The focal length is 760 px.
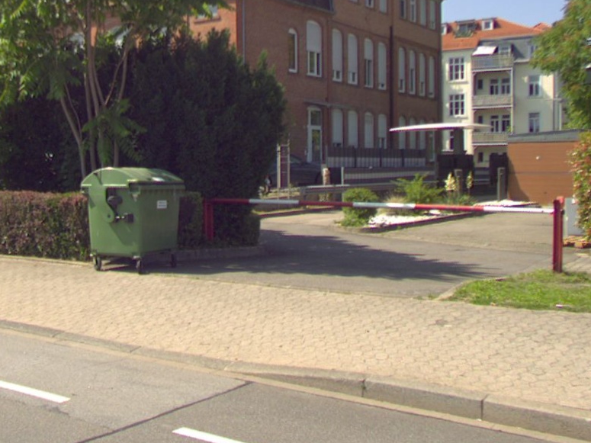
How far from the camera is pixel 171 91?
43.3 feet

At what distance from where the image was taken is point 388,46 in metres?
48.6

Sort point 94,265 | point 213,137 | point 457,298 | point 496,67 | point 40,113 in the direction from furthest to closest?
point 496,67 → point 40,113 → point 213,137 → point 94,265 → point 457,298

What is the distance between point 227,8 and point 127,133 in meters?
3.04

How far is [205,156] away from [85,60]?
2670 mm

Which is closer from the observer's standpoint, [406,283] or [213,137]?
[406,283]

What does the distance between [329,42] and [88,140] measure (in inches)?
1140

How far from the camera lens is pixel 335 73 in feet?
140

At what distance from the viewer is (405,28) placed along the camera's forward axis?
50105 mm

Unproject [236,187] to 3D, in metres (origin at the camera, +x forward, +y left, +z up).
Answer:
(14.16, 1.09, 0.61)

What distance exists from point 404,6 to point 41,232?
140 ft

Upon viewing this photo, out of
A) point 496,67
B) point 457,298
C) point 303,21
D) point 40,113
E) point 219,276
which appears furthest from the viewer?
point 496,67

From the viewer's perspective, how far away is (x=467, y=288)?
32.4 ft

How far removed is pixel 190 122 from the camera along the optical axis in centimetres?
1316

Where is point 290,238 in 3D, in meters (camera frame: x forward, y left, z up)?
(18.53, 0.15, -0.39)

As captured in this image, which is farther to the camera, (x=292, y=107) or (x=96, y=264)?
(x=292, y=107)

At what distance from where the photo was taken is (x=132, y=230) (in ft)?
33.9

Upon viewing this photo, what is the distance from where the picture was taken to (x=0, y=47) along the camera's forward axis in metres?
12.2

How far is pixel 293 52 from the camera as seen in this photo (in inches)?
1522

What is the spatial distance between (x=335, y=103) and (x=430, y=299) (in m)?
34.7

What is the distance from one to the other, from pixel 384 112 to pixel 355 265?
3608 centimetres

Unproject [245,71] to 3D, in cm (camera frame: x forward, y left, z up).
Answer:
(1424, 94, 273)

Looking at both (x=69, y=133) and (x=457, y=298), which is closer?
(x=457, y=298)
